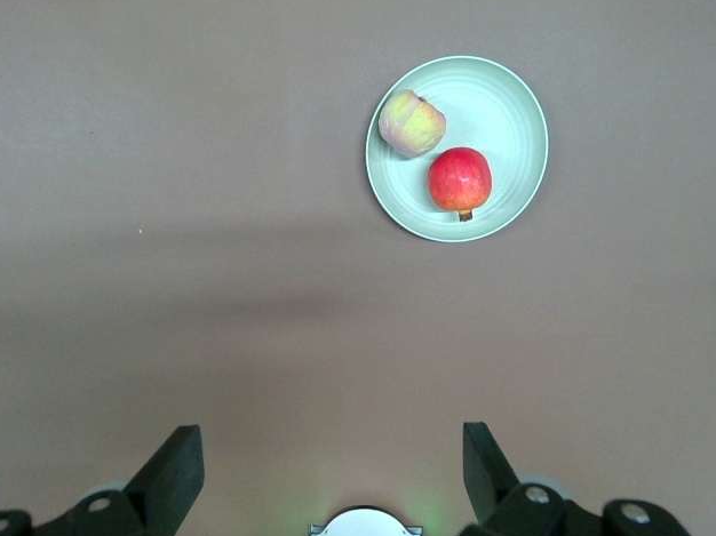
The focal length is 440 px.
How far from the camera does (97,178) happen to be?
594mm

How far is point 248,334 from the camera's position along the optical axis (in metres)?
0.639

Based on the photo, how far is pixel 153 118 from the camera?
0.573 m

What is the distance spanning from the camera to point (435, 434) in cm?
66.4

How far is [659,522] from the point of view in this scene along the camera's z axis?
91 millimetres

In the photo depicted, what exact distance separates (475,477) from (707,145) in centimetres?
62.1

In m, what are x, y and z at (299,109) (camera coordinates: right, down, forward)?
(-0.075, -0.202, 0.563)

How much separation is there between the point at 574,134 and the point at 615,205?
0.109 meters

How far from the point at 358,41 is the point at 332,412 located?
510 mm

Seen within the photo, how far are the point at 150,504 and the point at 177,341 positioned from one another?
573 millimetres

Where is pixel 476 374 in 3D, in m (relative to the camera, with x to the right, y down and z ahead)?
(0.171, 0.154, 0.637)

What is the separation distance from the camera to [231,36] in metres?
0.545

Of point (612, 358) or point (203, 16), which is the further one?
point (612, 358)

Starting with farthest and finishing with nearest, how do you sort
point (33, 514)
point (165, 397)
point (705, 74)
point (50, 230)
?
point (33, 514)
point (165, 397)
point (50, 230)
point (705, 74)

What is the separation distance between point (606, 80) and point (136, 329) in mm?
714

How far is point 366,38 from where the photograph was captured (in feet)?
1.768

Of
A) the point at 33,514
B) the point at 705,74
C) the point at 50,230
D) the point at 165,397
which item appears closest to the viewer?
the point at 705,74

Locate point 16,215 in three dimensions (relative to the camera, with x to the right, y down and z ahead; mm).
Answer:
(-472, -73, 611)

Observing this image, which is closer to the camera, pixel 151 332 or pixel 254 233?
pixel 254 233

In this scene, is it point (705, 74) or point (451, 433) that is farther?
point (451, 433)

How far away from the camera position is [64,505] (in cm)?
72.3

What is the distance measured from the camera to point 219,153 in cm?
58.0

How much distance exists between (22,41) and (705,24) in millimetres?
834
